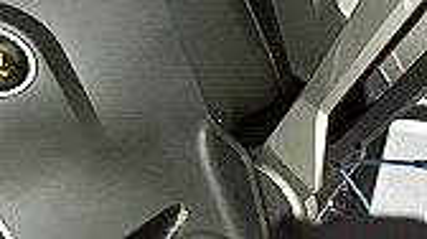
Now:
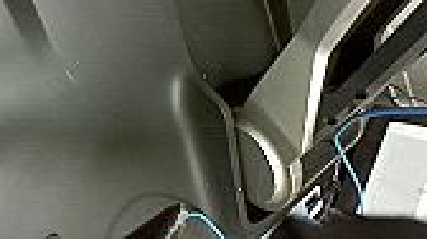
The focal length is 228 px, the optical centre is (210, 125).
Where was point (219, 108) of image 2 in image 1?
[240, 155]
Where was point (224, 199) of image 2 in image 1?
[249, 228]
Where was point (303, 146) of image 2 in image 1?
[315, 186]
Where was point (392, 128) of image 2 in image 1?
[395, 125]
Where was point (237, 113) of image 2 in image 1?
[255, 156]
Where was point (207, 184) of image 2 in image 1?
[232, 217]
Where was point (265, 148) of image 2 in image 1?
[283, 187]
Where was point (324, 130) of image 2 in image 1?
[331, 172]
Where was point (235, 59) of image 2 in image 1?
[244, 100]
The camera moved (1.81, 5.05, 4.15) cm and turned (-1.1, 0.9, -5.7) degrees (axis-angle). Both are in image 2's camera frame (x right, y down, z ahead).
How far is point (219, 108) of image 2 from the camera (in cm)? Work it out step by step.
Match in image 1: (240, 155)
Lens distortion: small
With the camera's turn undone = (240, 155) rotated by (1.1, -0.9, 5.7) degrees = (233, 153)
Shift in y = 153 - 108 = 45 px
Pixels from centre = 153 - 125 = 28 px
Depth = (focal length · move down - pixels from centre · move ahead) / shift = (228 · 5.05 - 28 · 4.15) / 45 = (1151.4 - 116.2) / 45 = 1035.2 / 45 = 23.0 cm
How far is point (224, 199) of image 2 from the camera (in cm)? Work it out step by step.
Match in image 1: (249, 228)
Lens distortion: small
With the camera's turn undone = (249, 228) rotated by (1.1, -0.9, 5.7) degrees = (235, 226)
Shift in y = 226 - 199 = 27 px
Pixels from centre = 226 - 125 = 101 px
Depth = (focal length · move down - pixels from centre · move ahead) / shift = (228 · 5.05 - 101 · 4.15) / 27 = (1151.4 - 419.15) / 27 = 732.25 / 27 = 27.1 cm
